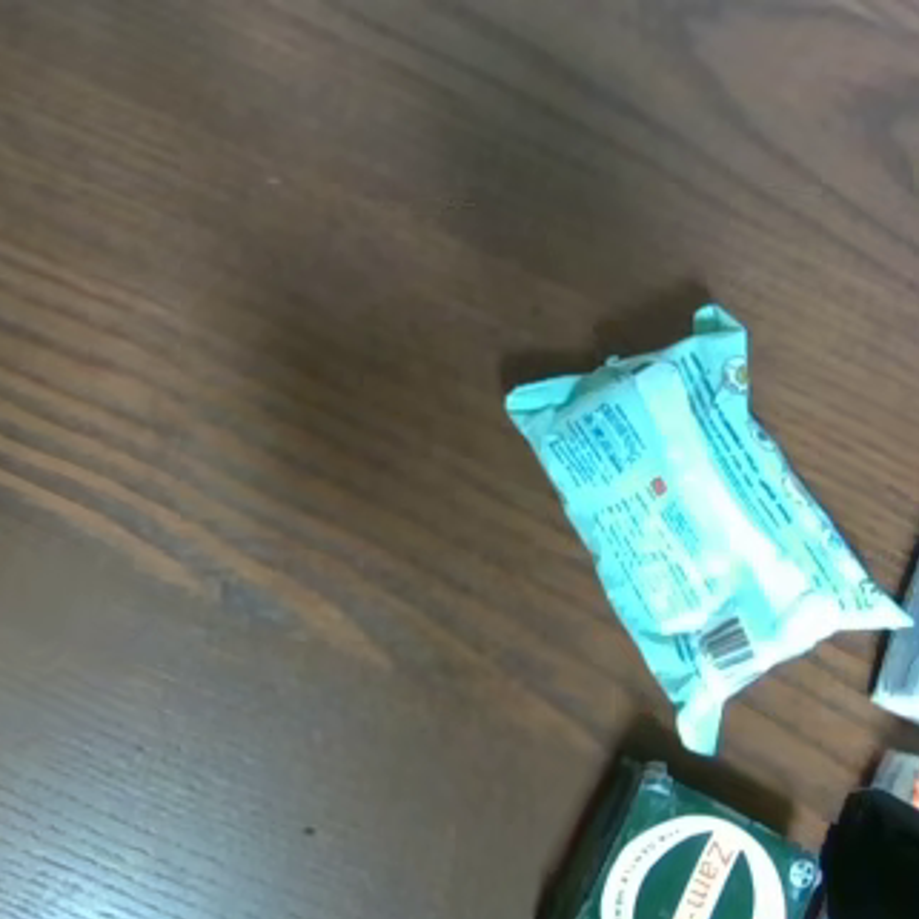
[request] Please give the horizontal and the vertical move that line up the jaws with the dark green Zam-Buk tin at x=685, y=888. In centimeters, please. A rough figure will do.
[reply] right: 9; down: 14
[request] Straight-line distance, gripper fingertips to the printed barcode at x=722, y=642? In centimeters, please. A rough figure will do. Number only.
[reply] 21
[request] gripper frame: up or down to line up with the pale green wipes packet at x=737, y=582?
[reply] down
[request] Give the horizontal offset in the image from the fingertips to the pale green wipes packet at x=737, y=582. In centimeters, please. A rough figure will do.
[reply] right: 11
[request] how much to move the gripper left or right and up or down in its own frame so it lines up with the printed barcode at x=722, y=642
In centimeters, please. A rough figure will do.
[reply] right: 10; down: 8
